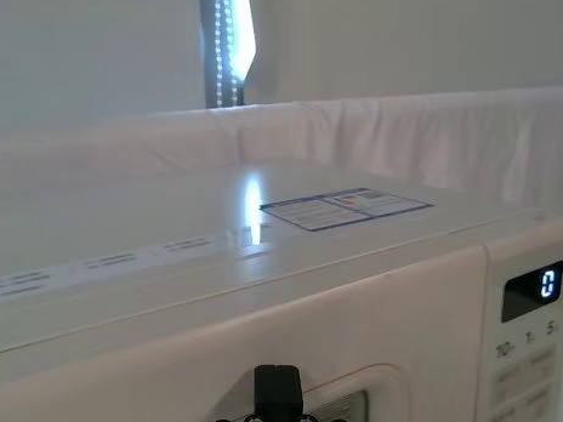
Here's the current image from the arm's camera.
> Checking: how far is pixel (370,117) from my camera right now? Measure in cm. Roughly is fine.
62 centimetres.
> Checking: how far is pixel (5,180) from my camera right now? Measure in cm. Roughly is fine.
41 centimetres.
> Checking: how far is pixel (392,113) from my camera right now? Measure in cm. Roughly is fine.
63 centimetres.
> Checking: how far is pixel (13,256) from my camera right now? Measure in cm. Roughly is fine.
23 centimetres.
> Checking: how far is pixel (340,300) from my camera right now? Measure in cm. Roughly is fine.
19 centimetres.
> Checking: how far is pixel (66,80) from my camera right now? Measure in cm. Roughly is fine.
65 centimetres.
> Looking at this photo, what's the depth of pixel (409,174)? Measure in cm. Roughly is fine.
67 centimetres.
